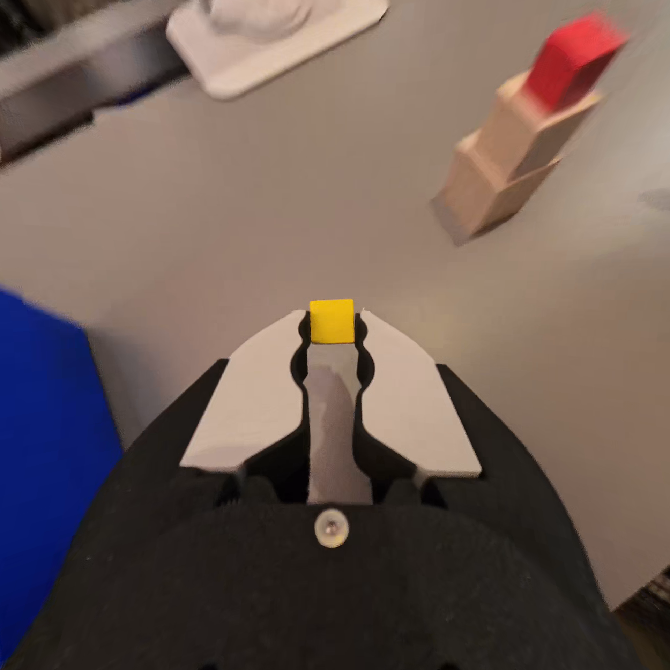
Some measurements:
Figure out whether the small yellow cube located at (332, 320) or pixel (210, 213) is nearer the camera.
Answer: the small yellow cube located at (332, 320)
does pixel (276, 122) exceed 0.1 m in distance from the camera
Answer: yep
i need the depth for pixel (270, 330)
Answer: 0.108 m
Pixel (1, 202) — depth?
Answer: 0.286 m
Does pixel (55, 341) appear closer to the camera than pixel (632, 206) in this picture?
Answer: yep
how far apart pixel (210, 213) and pixel (632, 206)
Answer: 0.367 m
